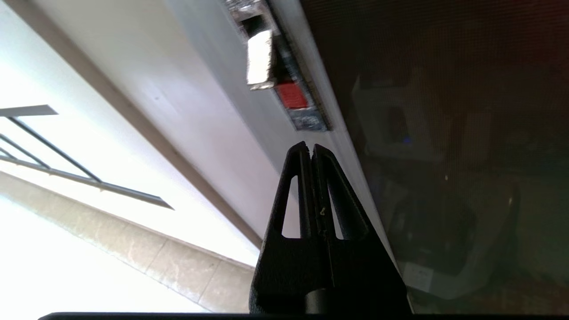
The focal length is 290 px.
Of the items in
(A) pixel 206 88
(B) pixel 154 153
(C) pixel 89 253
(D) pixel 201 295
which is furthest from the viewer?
(C) pixel 89 253

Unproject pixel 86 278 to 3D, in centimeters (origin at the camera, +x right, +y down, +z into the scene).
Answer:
(-163.2, 96.5, 234.2)

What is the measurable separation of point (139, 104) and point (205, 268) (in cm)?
143.5

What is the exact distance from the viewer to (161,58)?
57.2cm

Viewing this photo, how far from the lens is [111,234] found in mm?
2568

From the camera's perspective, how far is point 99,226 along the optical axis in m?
2.734

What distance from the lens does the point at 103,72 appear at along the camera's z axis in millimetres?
721

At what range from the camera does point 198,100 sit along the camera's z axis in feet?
2.063

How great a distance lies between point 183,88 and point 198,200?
23.39 inches

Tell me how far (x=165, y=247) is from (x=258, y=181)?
67.02 inches

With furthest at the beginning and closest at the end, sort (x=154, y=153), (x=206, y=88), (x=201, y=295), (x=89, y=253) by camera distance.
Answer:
1. (x=89, y=253)
2. (x=201, y=295)
3. (x=154, y=153)
4. (x=206, y=88)

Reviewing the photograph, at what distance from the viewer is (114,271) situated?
2.249 m

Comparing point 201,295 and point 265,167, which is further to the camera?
point 201,295

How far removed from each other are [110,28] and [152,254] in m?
2.013

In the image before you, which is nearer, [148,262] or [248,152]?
[248,152]

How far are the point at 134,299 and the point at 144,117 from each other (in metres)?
1.732

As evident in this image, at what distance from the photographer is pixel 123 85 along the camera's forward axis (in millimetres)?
735

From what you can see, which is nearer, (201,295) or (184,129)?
(184,129)

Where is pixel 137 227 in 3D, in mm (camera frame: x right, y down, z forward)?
(-1278, 580, 2471)

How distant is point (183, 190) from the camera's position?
3.630 feet

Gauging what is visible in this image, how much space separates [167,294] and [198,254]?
313 mm

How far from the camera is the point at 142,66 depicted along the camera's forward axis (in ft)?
2.048

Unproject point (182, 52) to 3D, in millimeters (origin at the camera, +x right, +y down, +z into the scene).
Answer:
(-189, -199, 528)
